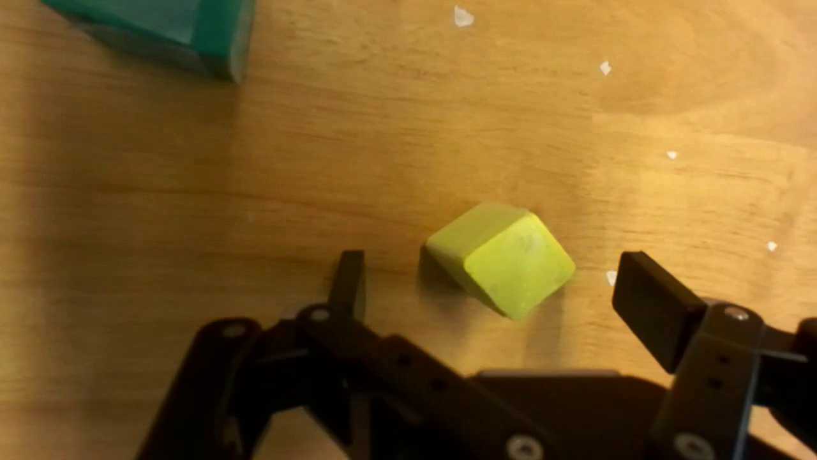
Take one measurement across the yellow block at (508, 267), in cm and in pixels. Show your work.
Real size: about 3.9 cm
Edge pixels: (465, 212), (537, 304)
Size in the image = sqrt((537 - 465)^2 + (304 - 212)^2) = 117 px
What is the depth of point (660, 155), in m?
0.184
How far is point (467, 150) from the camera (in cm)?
16.0
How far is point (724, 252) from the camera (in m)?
0.201
